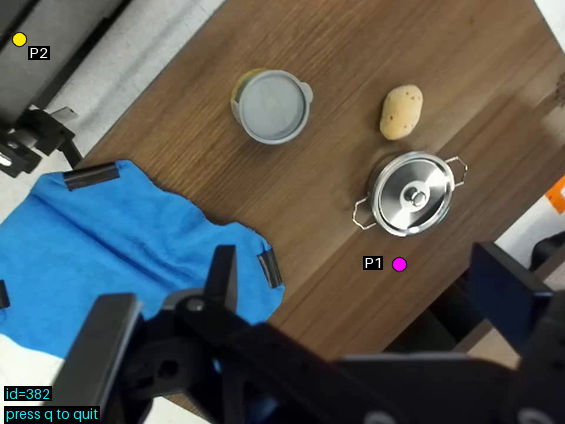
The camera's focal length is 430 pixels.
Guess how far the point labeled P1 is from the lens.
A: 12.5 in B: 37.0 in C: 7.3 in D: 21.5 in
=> D
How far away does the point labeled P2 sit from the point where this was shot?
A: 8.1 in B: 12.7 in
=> B
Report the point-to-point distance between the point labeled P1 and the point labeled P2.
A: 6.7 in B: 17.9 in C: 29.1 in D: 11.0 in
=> B
